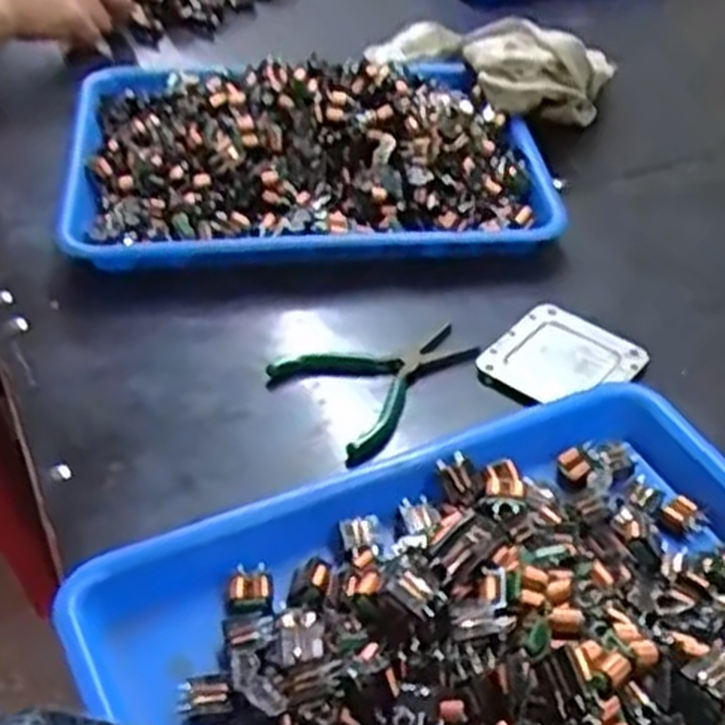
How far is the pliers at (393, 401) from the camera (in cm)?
58.0
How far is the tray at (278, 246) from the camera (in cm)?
71.4
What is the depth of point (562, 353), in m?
0.602
